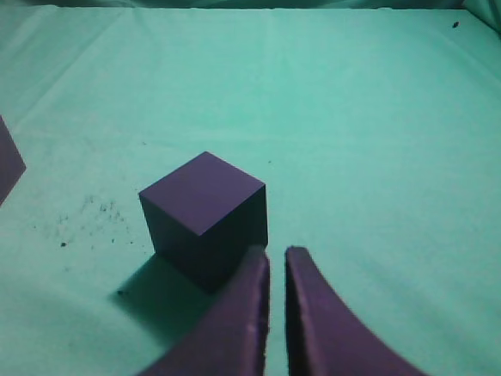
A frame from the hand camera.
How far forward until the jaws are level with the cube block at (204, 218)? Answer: Estimated 0.098 meters.
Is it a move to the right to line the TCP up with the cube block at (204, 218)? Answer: no
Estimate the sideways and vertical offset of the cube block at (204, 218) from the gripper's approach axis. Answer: Shift 0.036 meters to the left and 0.055 meters down.
